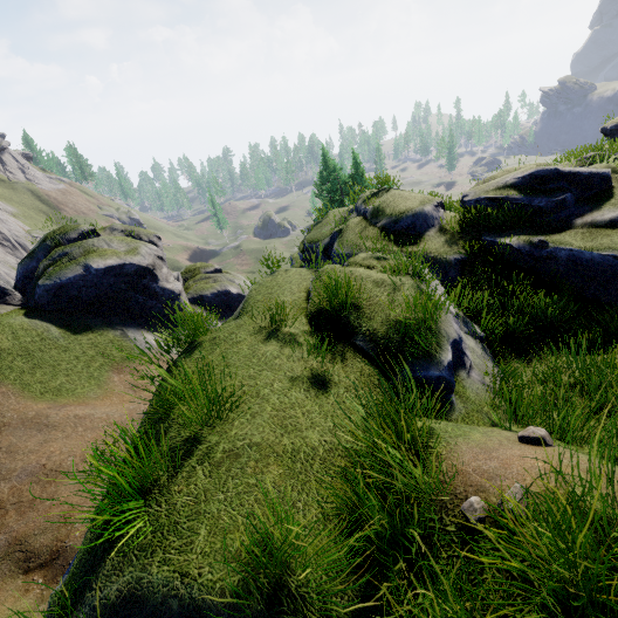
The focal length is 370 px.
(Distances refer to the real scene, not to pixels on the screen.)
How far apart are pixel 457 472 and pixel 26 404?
14.4 m

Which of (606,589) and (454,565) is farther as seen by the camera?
(454,565)

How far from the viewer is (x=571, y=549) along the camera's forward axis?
212 cm

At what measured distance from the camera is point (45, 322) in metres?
15.6

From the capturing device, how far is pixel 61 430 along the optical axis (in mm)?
11746

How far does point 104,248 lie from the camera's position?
58.4ft

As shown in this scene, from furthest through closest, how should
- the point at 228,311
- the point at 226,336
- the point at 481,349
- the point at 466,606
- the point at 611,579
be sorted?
the point at 228,311
the point at 481,349
the point at 226,336
the point at 466,606
the point at 611,579

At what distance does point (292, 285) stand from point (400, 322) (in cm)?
293

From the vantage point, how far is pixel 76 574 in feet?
10.6

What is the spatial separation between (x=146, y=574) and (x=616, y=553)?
302 cm

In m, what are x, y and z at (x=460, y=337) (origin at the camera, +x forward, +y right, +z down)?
(6.18, 2.58, 0.49)

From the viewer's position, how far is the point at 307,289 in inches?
307

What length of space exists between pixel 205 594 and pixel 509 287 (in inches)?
330

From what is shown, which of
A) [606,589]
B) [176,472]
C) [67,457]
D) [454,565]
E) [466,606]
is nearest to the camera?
[606,589]

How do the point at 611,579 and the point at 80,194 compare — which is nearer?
the point at 611,579

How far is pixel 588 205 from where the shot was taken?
8.75 meters

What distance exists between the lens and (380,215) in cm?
1113

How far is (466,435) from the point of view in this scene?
377 centimetres

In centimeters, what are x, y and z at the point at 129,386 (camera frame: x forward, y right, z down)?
(1516, -701, 309)

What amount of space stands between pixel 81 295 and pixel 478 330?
16003mm

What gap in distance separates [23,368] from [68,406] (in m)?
2.42

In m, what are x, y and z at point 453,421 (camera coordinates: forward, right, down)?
(4.79, 1.92, 1.50)

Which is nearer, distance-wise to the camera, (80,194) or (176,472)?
(176,472)
